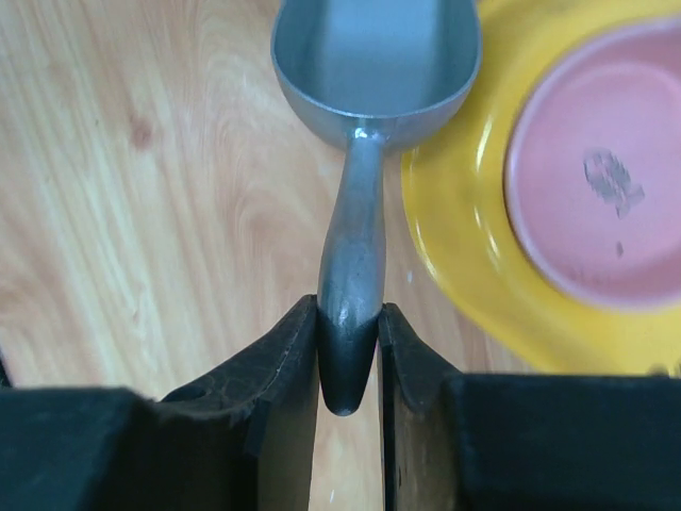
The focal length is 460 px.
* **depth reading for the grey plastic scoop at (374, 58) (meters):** 0.185
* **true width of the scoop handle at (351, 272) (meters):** 0.018
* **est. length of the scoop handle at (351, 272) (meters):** 0.094
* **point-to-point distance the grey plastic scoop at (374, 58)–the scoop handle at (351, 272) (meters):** 0.102
